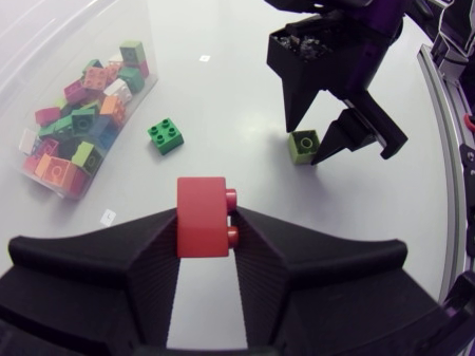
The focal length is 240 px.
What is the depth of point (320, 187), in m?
0.24
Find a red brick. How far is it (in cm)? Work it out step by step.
Position in the image: (202, 210)
Endpoints: (207, 176), (207, 257)
Size in the image = 257 - 176 = 81 px
Actual size ~ 3.3 cm
Distance from the camera = focal length * actual size / size in the image = 240 * 3.3 / 81 = 9.8 cm
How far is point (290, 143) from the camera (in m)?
0.26
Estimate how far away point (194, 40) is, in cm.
41.0
